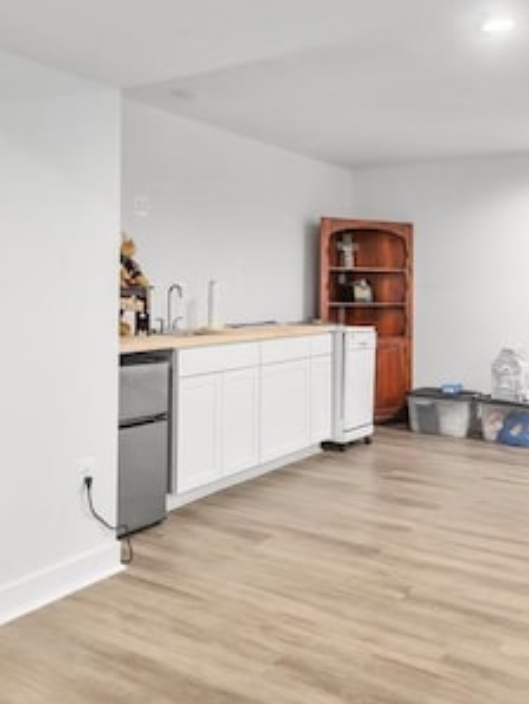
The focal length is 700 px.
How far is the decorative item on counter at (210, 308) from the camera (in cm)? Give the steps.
Opposite edges: (212, 279), (211, 331)
True size: about 38.0 cm
Apparent size = sqrt((212 - 211)^2 + (331 - 279)^2) = 52 px
Depth = focal length * true size / apparent size = 700 * 38.0 / 52 = 511.5 cm
